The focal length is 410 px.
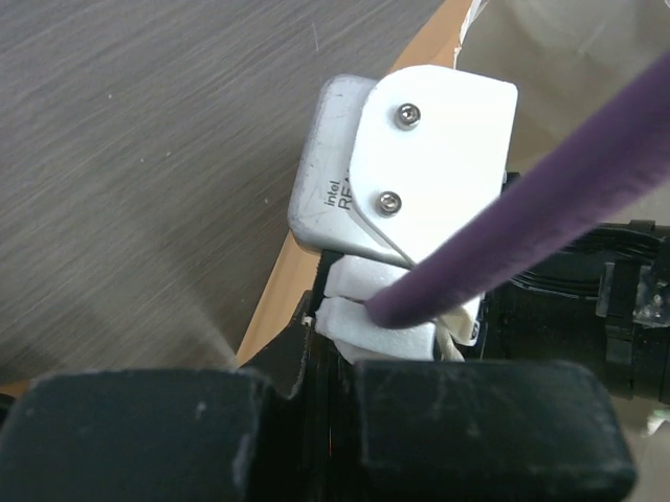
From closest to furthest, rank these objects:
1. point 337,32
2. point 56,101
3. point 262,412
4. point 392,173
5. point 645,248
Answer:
point 262,412, point 392,173, point 645,248, point 56,101, point 337,32

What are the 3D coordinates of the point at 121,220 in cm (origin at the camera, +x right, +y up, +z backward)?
(-17.6, 2.7, -33.6)

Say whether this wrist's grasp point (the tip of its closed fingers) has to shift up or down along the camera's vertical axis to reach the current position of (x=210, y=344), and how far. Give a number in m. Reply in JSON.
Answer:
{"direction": "down", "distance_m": 0.060}

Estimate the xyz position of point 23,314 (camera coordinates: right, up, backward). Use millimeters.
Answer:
(-241, -47, -313)

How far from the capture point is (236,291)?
36.0 centimetres

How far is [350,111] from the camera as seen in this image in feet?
0.30

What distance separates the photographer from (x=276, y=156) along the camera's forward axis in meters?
0.38

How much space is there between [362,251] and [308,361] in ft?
0.09

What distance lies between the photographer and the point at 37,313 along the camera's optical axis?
31.6 cm

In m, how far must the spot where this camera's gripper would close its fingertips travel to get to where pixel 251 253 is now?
0.23

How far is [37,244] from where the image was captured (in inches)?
12.51

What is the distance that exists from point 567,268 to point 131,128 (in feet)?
1.11

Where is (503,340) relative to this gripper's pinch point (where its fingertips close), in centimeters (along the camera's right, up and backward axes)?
(6.4, -1.4, 0.0)

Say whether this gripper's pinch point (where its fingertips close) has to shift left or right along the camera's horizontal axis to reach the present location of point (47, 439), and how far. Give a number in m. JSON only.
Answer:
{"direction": "left", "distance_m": 0.018}

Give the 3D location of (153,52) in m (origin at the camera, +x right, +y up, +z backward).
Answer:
(-0.156, 0.171, -0.348)

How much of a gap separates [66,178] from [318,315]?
32.2 centimetres

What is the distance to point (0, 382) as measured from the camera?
307mm

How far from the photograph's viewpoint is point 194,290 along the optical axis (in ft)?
1.15

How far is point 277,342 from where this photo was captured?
3.86 inches

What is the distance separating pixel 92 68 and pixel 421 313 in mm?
375

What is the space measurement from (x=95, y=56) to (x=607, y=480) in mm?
415

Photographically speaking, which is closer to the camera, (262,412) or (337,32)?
(262,412)

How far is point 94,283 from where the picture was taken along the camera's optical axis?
0.33 m

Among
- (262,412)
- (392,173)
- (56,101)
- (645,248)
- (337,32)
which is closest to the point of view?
(262,412)

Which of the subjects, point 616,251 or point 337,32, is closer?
point 616,251

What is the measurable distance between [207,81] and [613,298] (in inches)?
13.73
